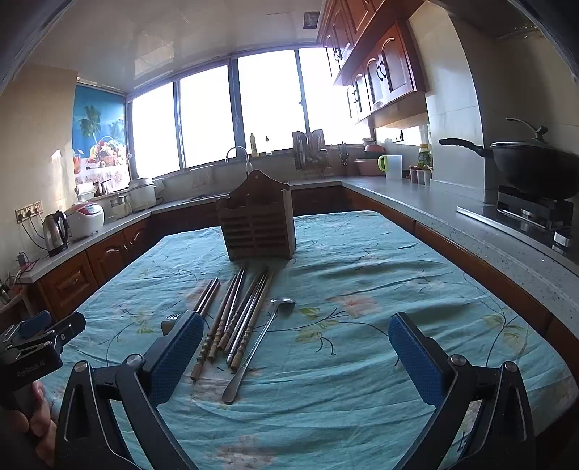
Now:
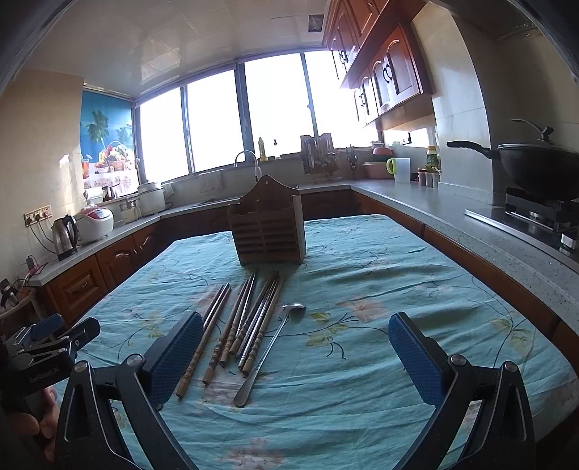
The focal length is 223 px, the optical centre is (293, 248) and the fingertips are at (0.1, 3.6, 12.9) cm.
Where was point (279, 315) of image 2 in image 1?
[268, 310]
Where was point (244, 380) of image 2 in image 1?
[232, 376]
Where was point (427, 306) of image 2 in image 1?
[419, 301]
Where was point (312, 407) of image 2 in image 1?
[302, 403]
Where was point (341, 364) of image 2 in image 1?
[331, 360]
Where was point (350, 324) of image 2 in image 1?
[340, 319]
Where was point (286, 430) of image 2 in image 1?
[275, 428]
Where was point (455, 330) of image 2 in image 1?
[447, 326]
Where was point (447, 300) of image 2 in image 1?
[439, 296]
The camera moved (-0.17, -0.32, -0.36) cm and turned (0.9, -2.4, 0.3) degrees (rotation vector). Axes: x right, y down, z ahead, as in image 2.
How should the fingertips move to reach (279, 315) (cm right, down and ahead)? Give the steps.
Match in image 1: (268, 310)
Lens distortion: small
With the camera's turn undone = (268, 310) rotated by (-0.9, 2.4, -0.3) degrees = (278, 314)
Disparity in x = 278 − 279 = -1 px, too small to triangulate
Depth by eye ≈ 29.1 cm
Right of the camera ≈ -1.8 cm
Down from the camera ≈ 9.0 cm
Offset = (right, down, depth) − fingertips = (-1.8, 9.0, 29.1) − (0.1, 3.6, 12.9) = (-1.9, 5.4, 16.2) cm
Would the fingertips close on that exact spot? no
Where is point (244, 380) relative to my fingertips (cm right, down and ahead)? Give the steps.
Match in image 1: (232, 376)
Lens distortion: too large to triangulate
Depth by eye ≈ 18.5 cm
Right of the camera ≈ -4.8 cm
Down from the camera ≈ 12.9 cm
Offset = (right, down, depth) − fingertips = (-4.8, 12.9, 18.5) − (0.1, 3.6, 12.9) = (-4.9, 9.3, 5.6) cm
Would the fingertips close on that exact spot? no
